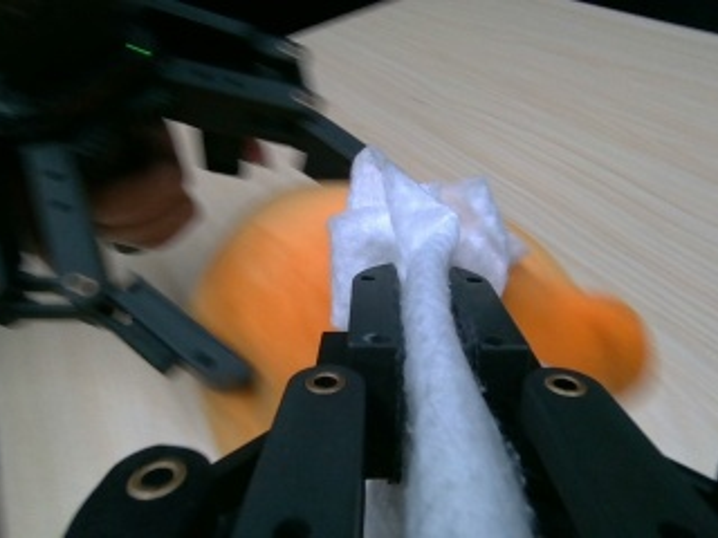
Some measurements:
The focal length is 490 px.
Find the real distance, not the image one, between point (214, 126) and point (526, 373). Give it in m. 0.135 m
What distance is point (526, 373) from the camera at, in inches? 2.9 in
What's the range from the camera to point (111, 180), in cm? 18.4 cm
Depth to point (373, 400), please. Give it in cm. 7.5 cm
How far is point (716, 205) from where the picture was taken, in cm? 27.6 cm
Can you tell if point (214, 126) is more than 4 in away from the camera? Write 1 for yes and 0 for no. 1
